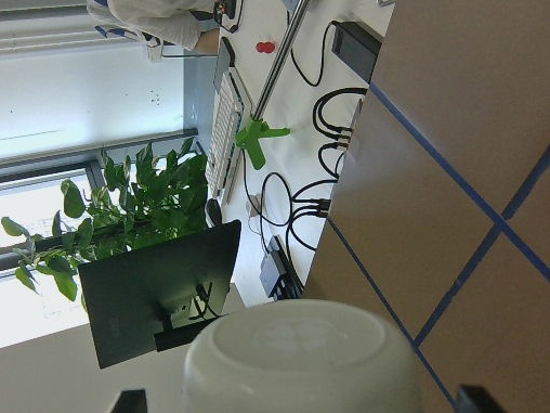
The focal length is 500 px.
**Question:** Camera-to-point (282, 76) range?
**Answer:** approx. 38.9 in

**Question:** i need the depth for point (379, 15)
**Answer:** approx. 27.0 in

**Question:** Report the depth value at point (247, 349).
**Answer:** approx. 5.0 in

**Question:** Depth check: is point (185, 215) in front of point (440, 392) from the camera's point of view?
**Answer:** no

